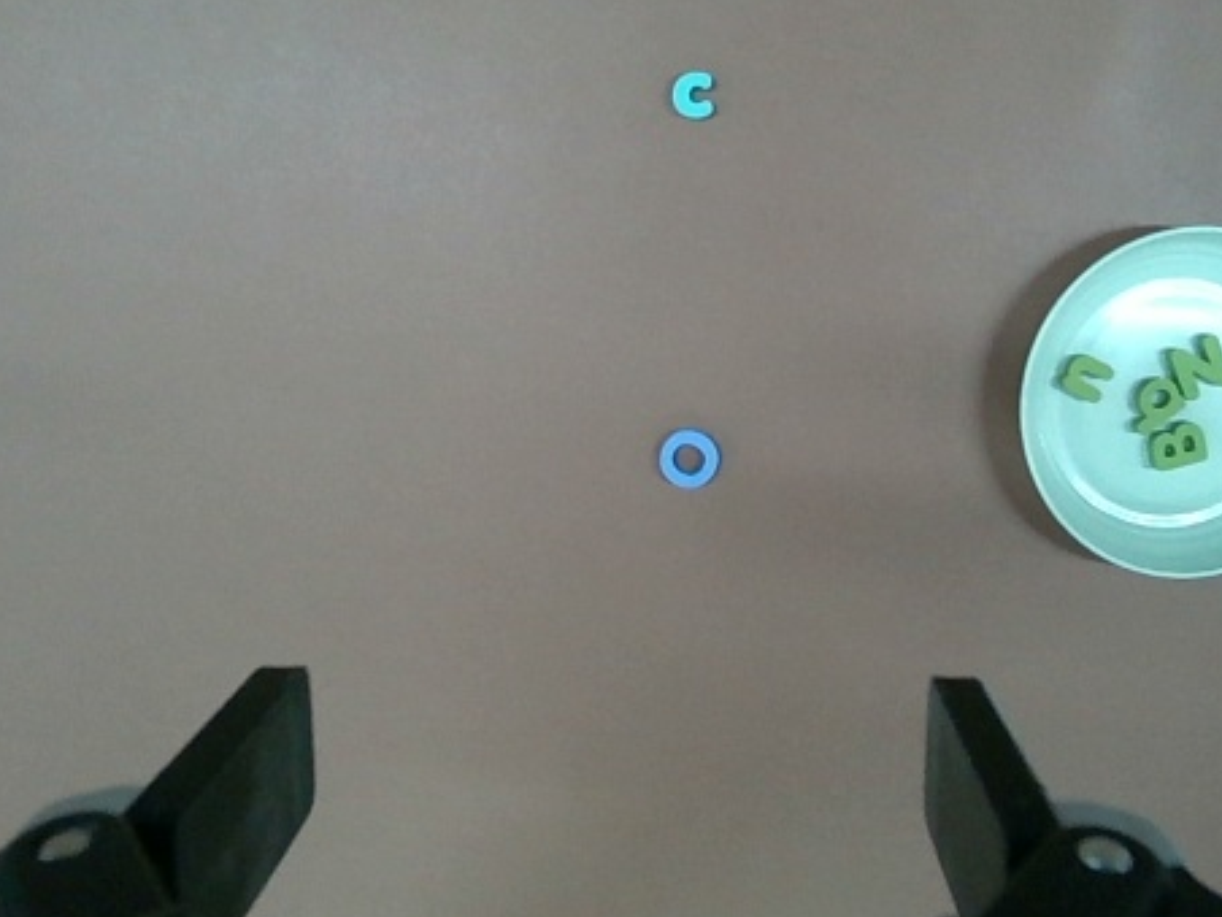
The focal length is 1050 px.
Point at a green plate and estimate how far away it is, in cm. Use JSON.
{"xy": [1199, 380], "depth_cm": 59.4}
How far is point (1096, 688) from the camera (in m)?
0.618
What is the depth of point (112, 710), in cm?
59.9
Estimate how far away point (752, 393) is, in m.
0.593
